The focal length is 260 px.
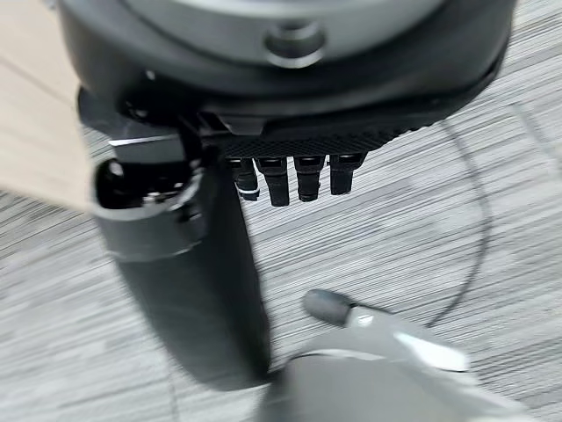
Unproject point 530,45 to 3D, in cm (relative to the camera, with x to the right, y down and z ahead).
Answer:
(55.5, -38.3, 57.6)

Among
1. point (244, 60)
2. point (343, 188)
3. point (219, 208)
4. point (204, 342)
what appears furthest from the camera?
point (343, 188)

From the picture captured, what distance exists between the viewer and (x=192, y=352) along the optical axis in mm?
99

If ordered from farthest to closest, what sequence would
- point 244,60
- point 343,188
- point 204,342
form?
point 343,188, point 204,342, point 244,60

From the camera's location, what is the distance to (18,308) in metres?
0.796

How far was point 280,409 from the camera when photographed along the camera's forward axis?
14.4 cm

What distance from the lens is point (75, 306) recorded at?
737 millimetres

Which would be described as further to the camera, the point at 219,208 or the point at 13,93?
the point at 13,93

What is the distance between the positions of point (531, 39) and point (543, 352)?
654 millimetres

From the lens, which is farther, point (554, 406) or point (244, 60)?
point (554, 406)

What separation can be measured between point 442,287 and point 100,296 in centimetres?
83.1

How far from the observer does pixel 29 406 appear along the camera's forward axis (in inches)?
28.49

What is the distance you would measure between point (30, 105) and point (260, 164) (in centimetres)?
81.4

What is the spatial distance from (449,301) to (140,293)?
606 mm

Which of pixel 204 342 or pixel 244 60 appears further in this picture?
pixel 204 342

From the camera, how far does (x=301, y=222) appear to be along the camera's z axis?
0.628 meters

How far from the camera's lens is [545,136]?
1.770ft

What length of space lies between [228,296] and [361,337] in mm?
255

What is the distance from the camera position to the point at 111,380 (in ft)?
2.195

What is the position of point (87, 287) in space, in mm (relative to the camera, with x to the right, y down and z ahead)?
(-527, 188, 738)

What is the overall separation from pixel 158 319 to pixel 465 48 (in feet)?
0.347

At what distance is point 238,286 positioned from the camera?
0.087 metres

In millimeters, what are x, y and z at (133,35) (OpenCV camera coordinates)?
(-24, -30, 44)
